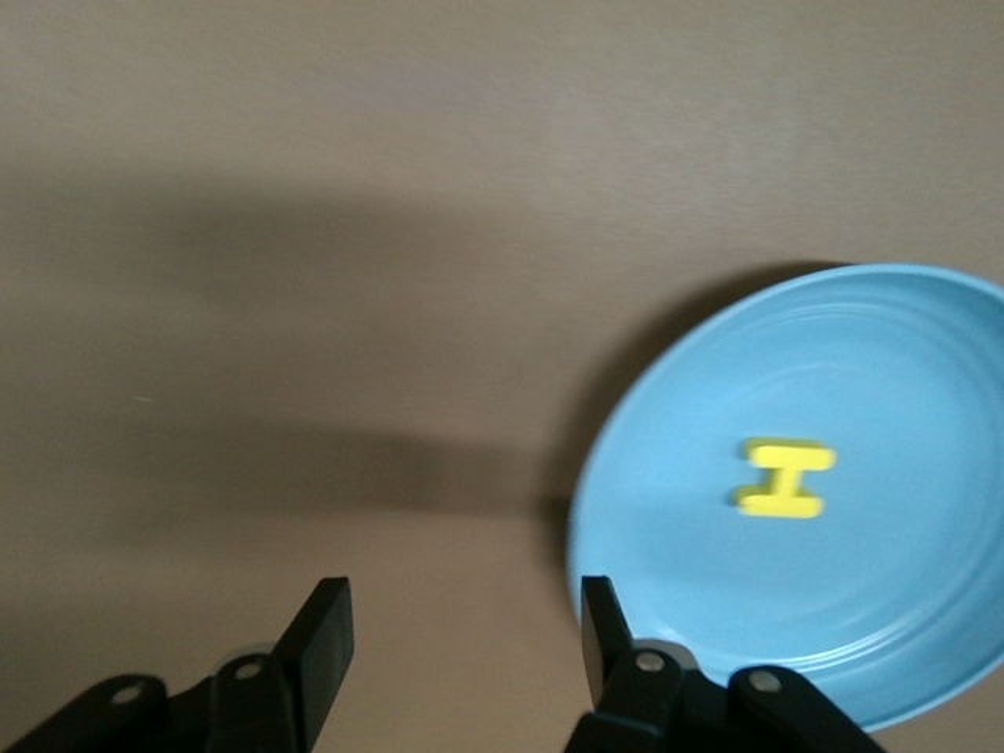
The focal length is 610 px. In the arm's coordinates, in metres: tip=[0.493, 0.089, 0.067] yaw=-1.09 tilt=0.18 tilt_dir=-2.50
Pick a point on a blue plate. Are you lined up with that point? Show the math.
Blue plate: pixel (873, 361)
Going straight down, the gripper lands at: (469, 481)
Error right in the picture ≈ 0.147 m
Error up in the picture ≈ 0.045 m
Picture right, in the arm's axes = (cos(yaw), sin(yaw)) = (cos(-1.09), sin(-1.09)) = (0.462, -0.887)
Picture up, in the arm's axes = (-sin(yaw), cos(yaw)) = (0.887, 0.462)
Move = error right × picture right + error up × picture up = 0.147 × (0.462, -0.887) + 0.045 × (0.887, 0.462) = (0.108, -0.110) m
Goal = tip + move = (0.493, 0.089) + (0.108, -0.110) = (0.601, -0.021) m
Length of the move = √(0.108² + (-0.110)²) = 0.154 m
Lined up (within 0.02 m)? 0.154 ≥ 0.02, so no
